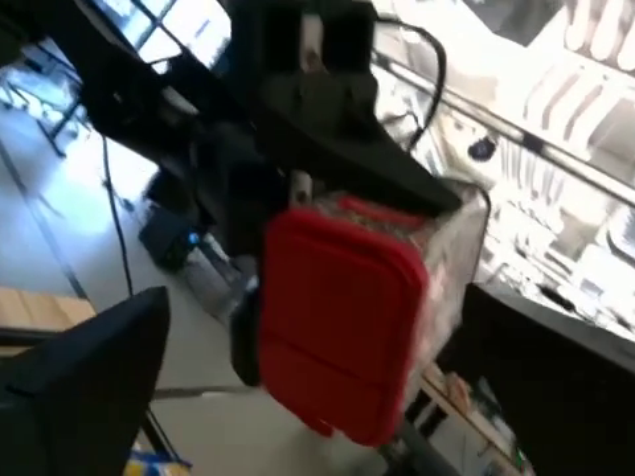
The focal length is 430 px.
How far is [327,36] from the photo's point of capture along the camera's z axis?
184 mm

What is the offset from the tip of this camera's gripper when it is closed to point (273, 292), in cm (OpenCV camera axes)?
(-1.6, -0.2, 2.0)

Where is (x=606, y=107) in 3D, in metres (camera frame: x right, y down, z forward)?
(2.020, -0.913, 3.148)

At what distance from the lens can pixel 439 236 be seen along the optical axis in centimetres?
12.4

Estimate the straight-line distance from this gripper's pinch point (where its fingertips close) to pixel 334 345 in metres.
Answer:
0.02

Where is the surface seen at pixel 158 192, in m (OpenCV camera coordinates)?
(-0.109, -0.031, 0.288)

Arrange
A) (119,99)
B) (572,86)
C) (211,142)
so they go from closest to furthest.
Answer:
(211,142), (119,99), (572,86)

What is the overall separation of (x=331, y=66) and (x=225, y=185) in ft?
0.23

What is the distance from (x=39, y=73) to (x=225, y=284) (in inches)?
101.14

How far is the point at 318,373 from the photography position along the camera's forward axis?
13.1 cm

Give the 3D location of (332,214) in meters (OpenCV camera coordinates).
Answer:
(0.004, -0.007, 0.126)

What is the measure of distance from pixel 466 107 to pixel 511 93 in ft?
1.37

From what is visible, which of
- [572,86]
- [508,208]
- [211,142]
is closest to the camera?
[211,142]

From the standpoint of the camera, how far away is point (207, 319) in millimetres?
3177

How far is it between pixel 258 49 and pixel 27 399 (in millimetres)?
140

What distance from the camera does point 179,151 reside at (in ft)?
0.85

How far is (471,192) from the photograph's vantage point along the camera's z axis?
0.15 metres

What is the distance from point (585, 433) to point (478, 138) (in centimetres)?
449.5

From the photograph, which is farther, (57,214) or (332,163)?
(57,214)

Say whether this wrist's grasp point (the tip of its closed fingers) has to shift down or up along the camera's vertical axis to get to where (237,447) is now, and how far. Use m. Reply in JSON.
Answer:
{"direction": "down", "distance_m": 1.043}

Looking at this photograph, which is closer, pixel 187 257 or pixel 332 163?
pixel 332 163

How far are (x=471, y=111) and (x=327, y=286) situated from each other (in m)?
4.24

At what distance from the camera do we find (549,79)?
3.35m

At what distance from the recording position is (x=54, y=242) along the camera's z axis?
2.48m

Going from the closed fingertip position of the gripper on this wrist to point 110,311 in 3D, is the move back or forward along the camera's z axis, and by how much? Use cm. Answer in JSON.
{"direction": "back", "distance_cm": 2.3}

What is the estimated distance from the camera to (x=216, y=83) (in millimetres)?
272

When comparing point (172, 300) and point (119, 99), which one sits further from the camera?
point (172, 300)
